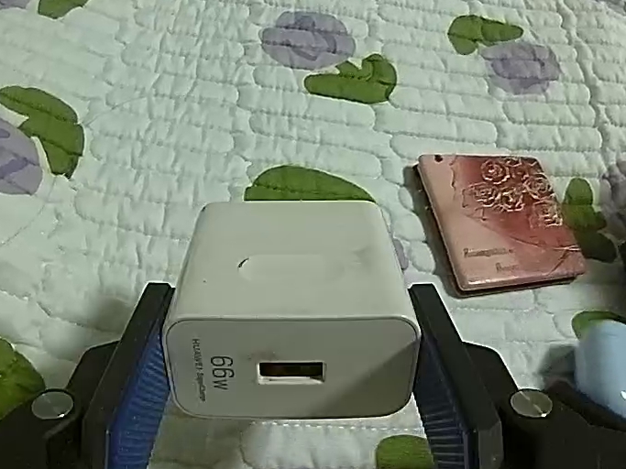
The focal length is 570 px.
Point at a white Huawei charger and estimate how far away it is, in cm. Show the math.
Location: (291, 319)
Edges: (169, 309), (412, 309)
Size in pixels = 412 - 169 = 243 px
True size: about 4.5 cm
Depth = focal length * true size / size in pixels = 570 * 4.5 / 243 = 10.6 cm
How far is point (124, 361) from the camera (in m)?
0.09
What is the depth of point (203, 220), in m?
0.13
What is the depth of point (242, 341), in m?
0.10
